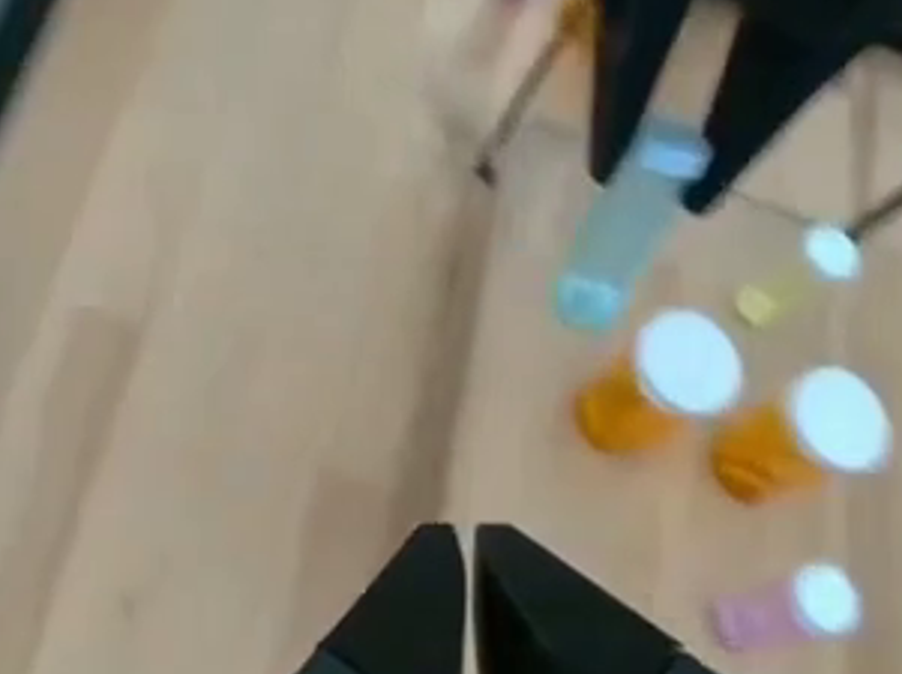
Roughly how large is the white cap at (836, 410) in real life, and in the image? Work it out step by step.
True size ≈ 4.4 cm
Edge pixels: (822, 370), (859, 471)
Size in the image = √((859 − 822)² + (471 − 370)²) = 108 px
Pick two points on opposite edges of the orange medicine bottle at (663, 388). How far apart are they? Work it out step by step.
True size ≈ 7.2 cm
Edge pixels: (604, 448), (722, 330)
Size in the image = √((722 − 604)² + (448 − 330)²) = 167 px
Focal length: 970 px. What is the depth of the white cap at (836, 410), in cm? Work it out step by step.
Distance from the camera = focal length × true size / size in the image = 970 × 4.4 / 108 = 39.5 cm
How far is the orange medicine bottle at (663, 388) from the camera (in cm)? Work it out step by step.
Distance from the camera = focal length × true size / size in the image = 970 × 7.2 / 167 = 41.8 cm
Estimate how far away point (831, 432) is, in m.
0.390
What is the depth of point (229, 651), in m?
0.409
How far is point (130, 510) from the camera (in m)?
0.422
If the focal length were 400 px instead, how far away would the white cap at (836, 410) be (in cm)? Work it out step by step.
Distance from the camera = focal length × true size / size in the image = 400 × 4.4 / 108 = 16.3 cm
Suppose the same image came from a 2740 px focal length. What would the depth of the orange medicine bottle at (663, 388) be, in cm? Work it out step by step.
Distance from the camera = focal length × true size / size in the image = 2740 × 7.2 / 167 = 118.1 cm
